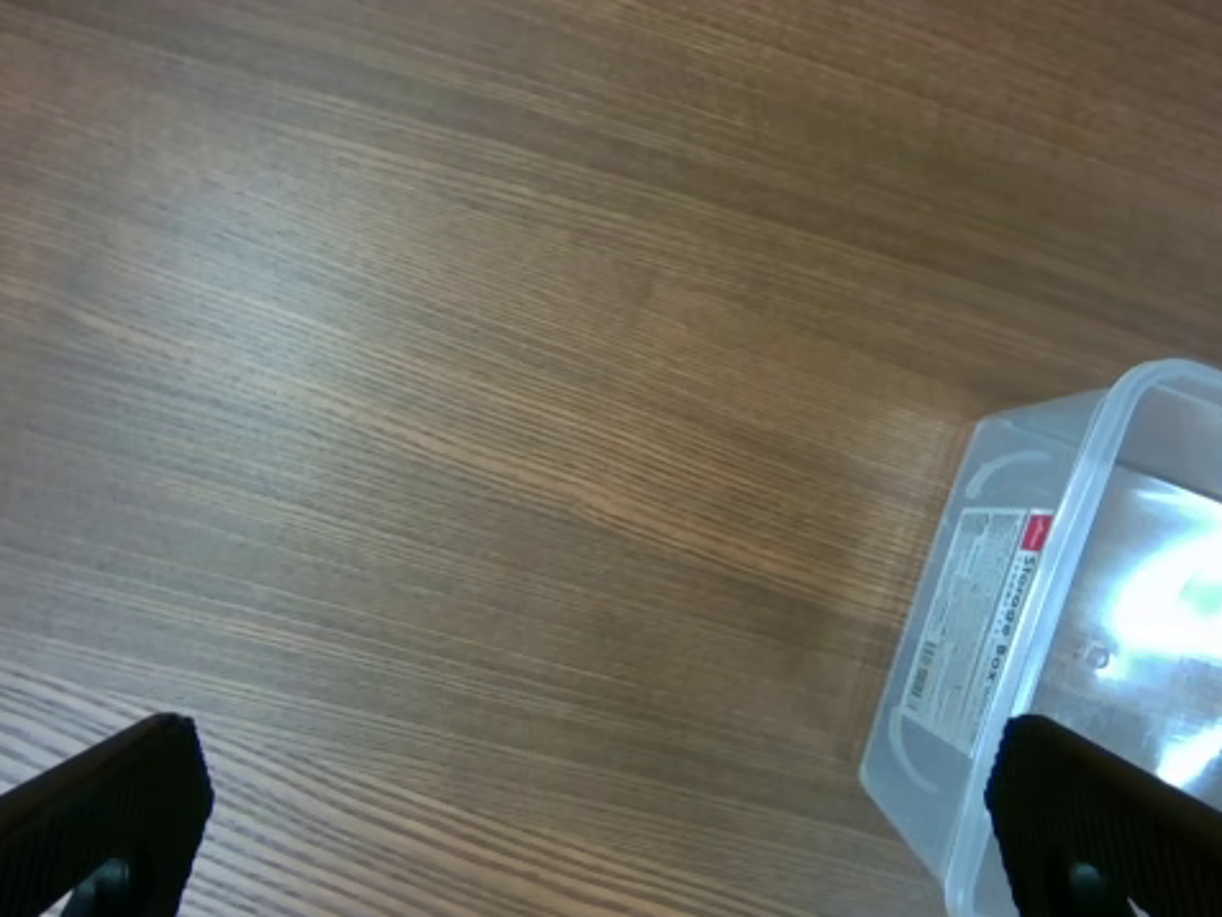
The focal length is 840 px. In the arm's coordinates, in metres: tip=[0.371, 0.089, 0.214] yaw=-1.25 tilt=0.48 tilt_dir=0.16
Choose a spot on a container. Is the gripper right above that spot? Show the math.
Container: pixel (1172, 600)
Where the gripper would land: (554, 557)
Offset right in the image: about 0.262 m
Offset up in the image: about -0.019 m
Image right, in the arm's axes = (cos(yaw), sin(yaw)) = (cos(-1.25), sin(-1.25)) = (0.315, -0.949)
Image up, in the arm's axes = (-sin(yaw), cos(yaw)) = (0.949, 0.315)
Move = offset right * image right + offset up * image up = 0.262 * (0.315, -0.949) + (-0.019) * (0.949, 0.315) = (0.064, -0.255) m
Target = tip + move = (0.371, 0.089) + (0.064, -0.255) = (0.435, -0.166) m
Length of the move = sqrt(0.064^2 + (-0.255)^2) = 0.263 m
Lined up (within 0.02 m)? 0.263 >= 0.02, so no
